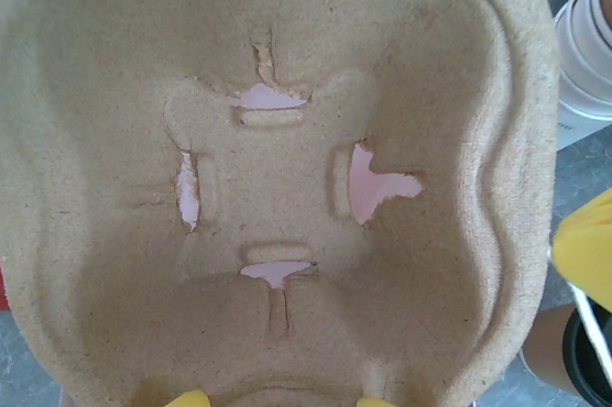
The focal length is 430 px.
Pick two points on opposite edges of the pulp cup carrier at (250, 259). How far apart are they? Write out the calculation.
Real size ≈ 10.2 cm
Opposite edges: (0, 259), (546, 259)
Apparent size = 546 − 0 = 546 px
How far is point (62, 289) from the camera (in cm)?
8.5
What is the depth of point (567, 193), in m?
0.392
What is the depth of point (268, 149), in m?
0.110
